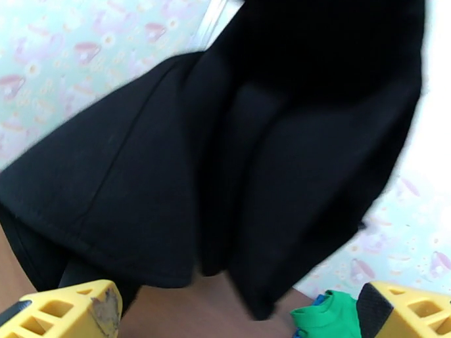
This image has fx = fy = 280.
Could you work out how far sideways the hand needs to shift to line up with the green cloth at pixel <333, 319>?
right 136 mm

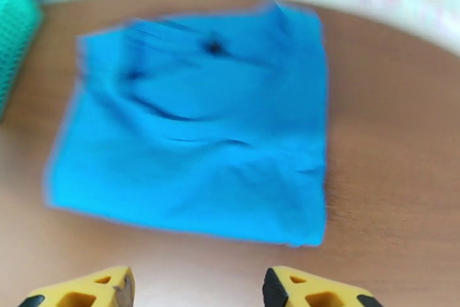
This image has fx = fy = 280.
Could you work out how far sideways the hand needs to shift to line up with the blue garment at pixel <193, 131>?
left 12 mm

